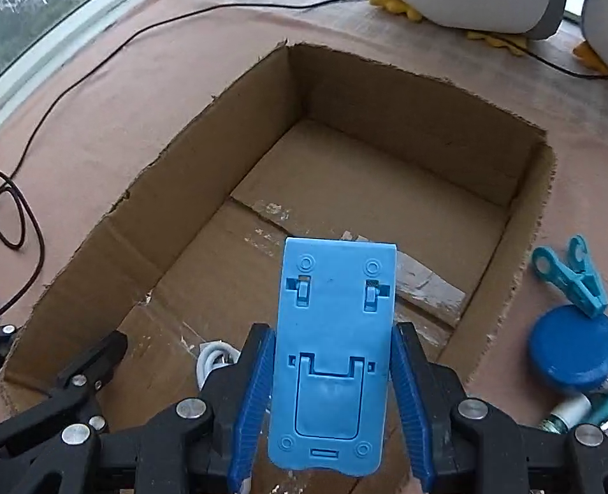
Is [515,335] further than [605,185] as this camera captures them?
No

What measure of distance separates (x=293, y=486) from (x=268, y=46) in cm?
32.9

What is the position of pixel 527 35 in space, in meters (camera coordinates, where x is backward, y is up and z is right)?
(-0.269, 0.186, 0.194)

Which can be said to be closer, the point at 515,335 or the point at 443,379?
the point at 443,379

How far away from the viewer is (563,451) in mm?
62

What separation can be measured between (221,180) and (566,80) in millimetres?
293

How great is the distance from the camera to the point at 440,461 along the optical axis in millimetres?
65

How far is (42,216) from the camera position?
27.0 cm

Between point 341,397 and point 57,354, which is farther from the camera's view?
point 57,354

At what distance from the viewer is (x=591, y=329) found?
155mm

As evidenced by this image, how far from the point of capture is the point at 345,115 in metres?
0.24

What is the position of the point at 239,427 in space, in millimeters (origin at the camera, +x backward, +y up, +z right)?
(-76, -38, -14)

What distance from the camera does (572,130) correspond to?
23.2cm

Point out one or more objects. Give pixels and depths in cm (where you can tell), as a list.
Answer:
- blue phone stand (329, 352): 11.9 cm
- open cardboard box (527, 205)
- blue round lid (573, 348): 15.3 cm
- teal clip (573, 278): 16.8 cm

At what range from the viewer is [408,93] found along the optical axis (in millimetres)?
197

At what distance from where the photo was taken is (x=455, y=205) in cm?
21.4

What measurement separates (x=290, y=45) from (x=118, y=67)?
0.769ft

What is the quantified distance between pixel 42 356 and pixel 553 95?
0.39 meters
